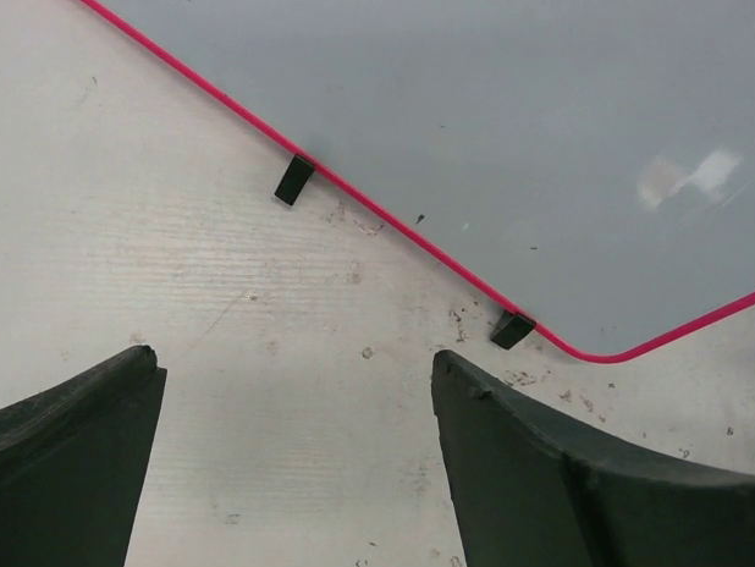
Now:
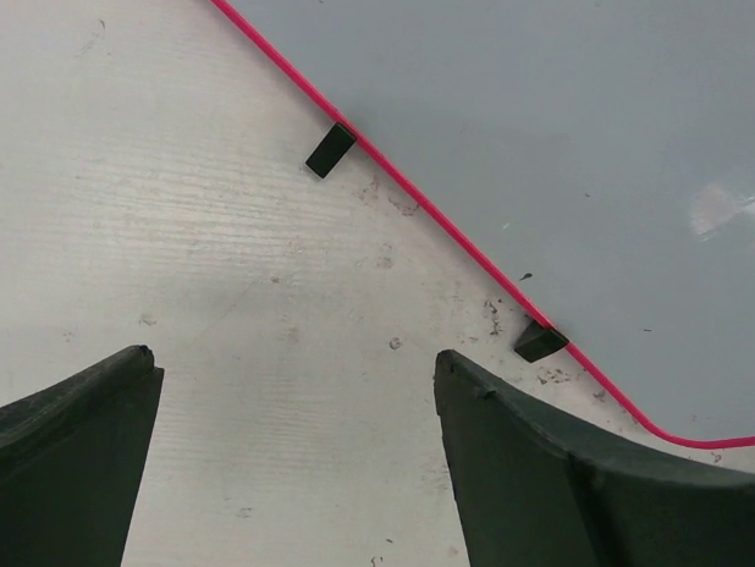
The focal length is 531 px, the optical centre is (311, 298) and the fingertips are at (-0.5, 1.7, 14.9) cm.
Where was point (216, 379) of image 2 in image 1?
[202, 391]
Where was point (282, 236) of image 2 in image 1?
[258, 258]
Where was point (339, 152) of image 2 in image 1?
[302, 180]
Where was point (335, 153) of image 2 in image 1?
[298, 180]
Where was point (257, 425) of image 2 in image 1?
[241, 434]
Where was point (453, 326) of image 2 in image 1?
[421, 335]
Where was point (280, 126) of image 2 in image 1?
[251, 161]
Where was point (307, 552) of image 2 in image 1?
[293, 558]
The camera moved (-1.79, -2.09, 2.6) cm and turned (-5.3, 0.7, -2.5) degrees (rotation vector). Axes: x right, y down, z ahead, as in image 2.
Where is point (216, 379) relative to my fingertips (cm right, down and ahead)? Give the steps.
In image 1: (202, 391)
Lens distortion: small
Corrected for the turn = (202, 391) rotated by (5.3, -0.7, 2.5) degrees = (194, 336)
Disparity in y = 336 − 379 = -43 px
Pixels from centre = 336 − 298 = 38 px
Depth = (focal length × move down − pixels from centre × move ahead) ÷ disparity = (531 × (-2.09) − 38 × 2.6) ÷ (-43) = (-1109.79 − 98.8) ÷ (-43) = -1208.59 ÷ (-43) = 28.1 cm
Right of the camera = (x − centre x) × depth ÷ focal length = (216 − 311) × 28.1 ÷ 531 = -5.0 cm
Down from the camera = (y − centre y) × depth ÷ focal length = (379 − 298) × 28.1 ÷ 531 = 4.3 cm
Offset = (right, down, depth) − fingertips = (-5.0, 4.3, 28.1) − (-0.5, 1.7, 14.9) = (-4.5, 2.6, 13.2) cm
Between the fingers? no
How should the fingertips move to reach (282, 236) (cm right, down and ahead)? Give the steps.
In image 1: (258, 258)
Lens distortion: small
Corrected for the turn = (258, 258) rotated by (5.3, -0.7, 2.5) degrees = (254, 206)
Disparity in y = 206 − 236 = -30 px
Pixels from centre = 206 − 298 = -92 px
Depth = (focal length × move down − pixels from centre × move ahead) ÷ disparity = (531 × (-2.09) − (-92) × 2.6) ÷ (-30) = (-1109.79 − (-239.2)) ÷ (-30) = -870.59 ÷ (-30) = 29.0 cm
Right of the camera = (x − centre x) × depth ÷ focal length = (282 − 311) × 29.0 ÷ 531 = -1.6 cm
Down from the camera = (y − centre y) × depth ÷ focal length = (236 − 298) × 29.0 ÷ 531 = -3.4 cm
Offset = (right, down, depth) − fingertips = (-1.6, -3.4, 29.0) − (-0.5, 1.7, 14.9) = (-1.1, -5.1, 14.1) cm
Between the fingers? no
